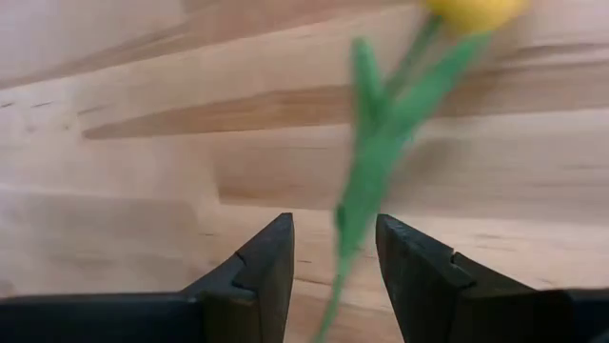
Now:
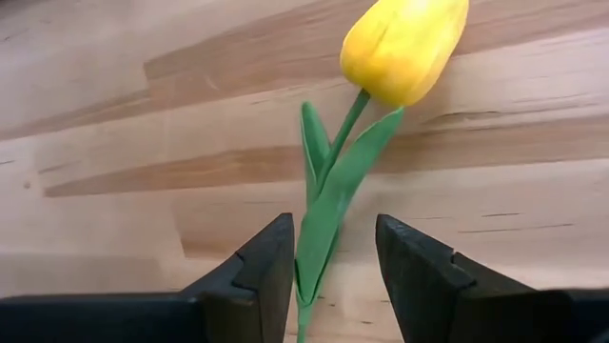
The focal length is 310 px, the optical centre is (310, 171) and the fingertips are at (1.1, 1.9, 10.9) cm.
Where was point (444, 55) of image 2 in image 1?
out of view
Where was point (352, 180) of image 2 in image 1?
[406, 125]
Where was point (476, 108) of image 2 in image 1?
[565, 39]
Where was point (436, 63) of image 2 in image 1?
out of view
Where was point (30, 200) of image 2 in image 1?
[70, 142]
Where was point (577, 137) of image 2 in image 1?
out of view
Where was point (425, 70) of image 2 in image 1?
out of view
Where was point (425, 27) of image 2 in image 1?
out of view
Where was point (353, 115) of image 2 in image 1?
[416, 50]
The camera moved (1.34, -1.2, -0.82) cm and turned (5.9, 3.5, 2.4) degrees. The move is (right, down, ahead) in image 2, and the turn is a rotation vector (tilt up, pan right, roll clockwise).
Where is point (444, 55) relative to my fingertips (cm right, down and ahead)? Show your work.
Same point in image 1: out of view, so can't triangulate
Depth: about 10.0 cm
Right of the camera = (x - centre x) * depth / focal length = (444 - 310) * 10.0 / 310 = 4.3 cm
Down from the camera = (y - centre y) * depth / focal length = (55 - 171) * 10.0 / 310 = -3.7 cm
From the fingertips = (right, down, depth) - fingertips = (4.3, -3.7, 10.0) - (1.1, 1.9, 10.9) = (3.2, -5.6, -0.9) cm
Between the fingers? no
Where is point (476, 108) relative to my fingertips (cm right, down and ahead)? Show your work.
Same point in image 1: (565, 39)
Lens distortion: small
Corrected for the turn = (565, 39) rotated by (-5.9, -3.5, -2.4) degrees = (522, 71)
Disparity in x = 522 - 476 = 46 px
Pixels from centre = 522 - 310 = 212 px
Depth = (focal length * move right - pixels from centre * move ahead) / disparity = (310 * 1.34 - 212 * (-0.82)) / 46 = (415.4 - (-173.84)) / 46 = 589.24 / 46 = 12.8 cm
Right of the camera = (x - centre x) * depth / focal length = (476 - 310) * 12.8 / 310 = 6.9 cm
Down from the camera = (y - centre y) * depth / focal length = (108 - 171) * 12.8 / 310 = -2.6 cm
From the fingertips = (right, down, depth) - fingertips = (6.9, -2.6, 12.8) - (1.1, 1.9, 10.9) = (5.8, -4.5, 1.9) cm
Between the fingers? no
